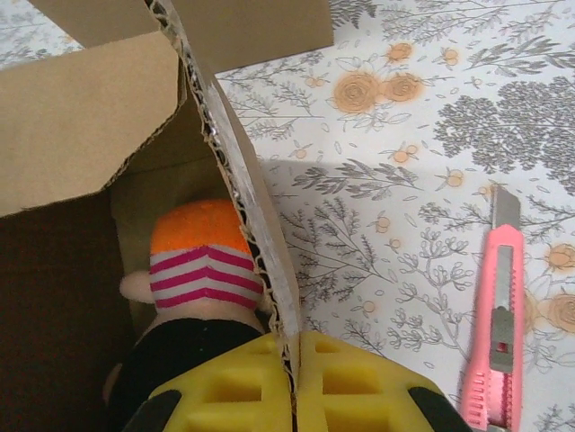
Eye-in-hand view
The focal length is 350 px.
- What's the camera depth reading for the plush toy at pixel (x=201, y=261) in cm? Number only.
= 21
- What's the depth to pixel (x=95, y=38) in cm? Number only.
= 31
- What's the distance from my viewpoint to the pink utility knife at pixel (x=499, y=315) in cm? Number only.
= 24
